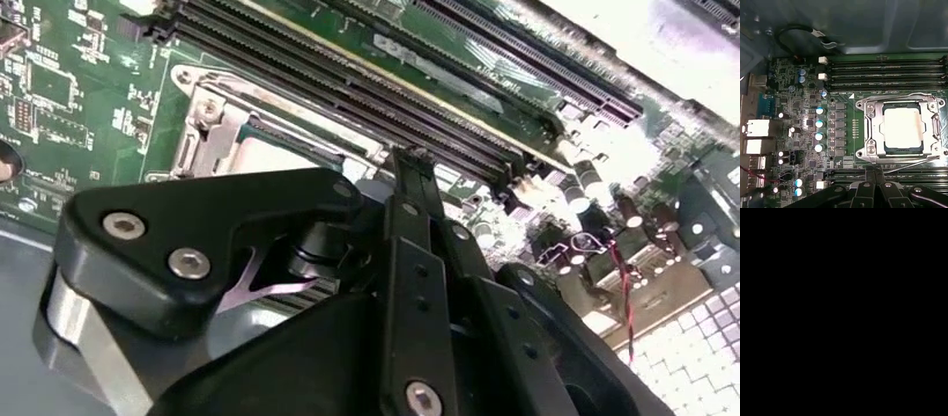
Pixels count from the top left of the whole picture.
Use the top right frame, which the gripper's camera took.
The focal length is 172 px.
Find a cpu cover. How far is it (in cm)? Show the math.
Location: (874, 125)
Endpoints: (864, 131), (939, 126)
Apparent size = sqrt((939 - 864)^2 + (131 - 126)^2) = 75 px
Physical size: about 8.3 cm
Depth = focal length * physical size / apparent size = 172 * 8.3 / 75 = 19.0 cm
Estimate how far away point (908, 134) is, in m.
0.18
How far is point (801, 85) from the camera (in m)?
0.21
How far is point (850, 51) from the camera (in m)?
0.21
